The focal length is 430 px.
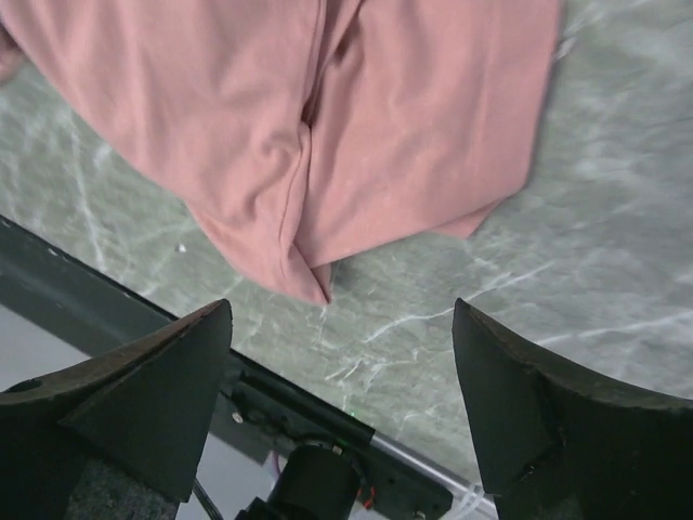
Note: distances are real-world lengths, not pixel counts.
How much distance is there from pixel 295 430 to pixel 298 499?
2.47 inches

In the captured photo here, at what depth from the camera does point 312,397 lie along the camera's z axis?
0.342m

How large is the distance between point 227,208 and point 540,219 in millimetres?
169

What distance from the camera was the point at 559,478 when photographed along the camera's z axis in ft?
0.230

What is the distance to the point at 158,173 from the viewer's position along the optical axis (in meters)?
0.248

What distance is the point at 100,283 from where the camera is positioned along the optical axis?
0.365 metres

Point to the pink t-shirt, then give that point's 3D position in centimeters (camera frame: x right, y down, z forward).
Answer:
(357,120), at (0.1, -6.7, 20.7)

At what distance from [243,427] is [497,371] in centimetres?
33.8

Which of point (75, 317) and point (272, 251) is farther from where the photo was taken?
point (75, 317)

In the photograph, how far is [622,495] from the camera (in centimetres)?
5.8

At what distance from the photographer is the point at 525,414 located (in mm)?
83

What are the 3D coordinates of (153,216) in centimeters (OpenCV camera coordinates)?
(-14.5, -3.0, 30.4)

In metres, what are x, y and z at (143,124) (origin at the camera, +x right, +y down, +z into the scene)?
(-0.115, -0.072, 0.229)

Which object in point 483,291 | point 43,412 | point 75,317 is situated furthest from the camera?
point 75,317

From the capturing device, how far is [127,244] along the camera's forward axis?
32.9 cm

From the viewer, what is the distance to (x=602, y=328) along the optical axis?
0.227 meters

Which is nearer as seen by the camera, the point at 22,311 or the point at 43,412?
the point at 43,412

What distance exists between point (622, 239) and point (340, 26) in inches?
6.40
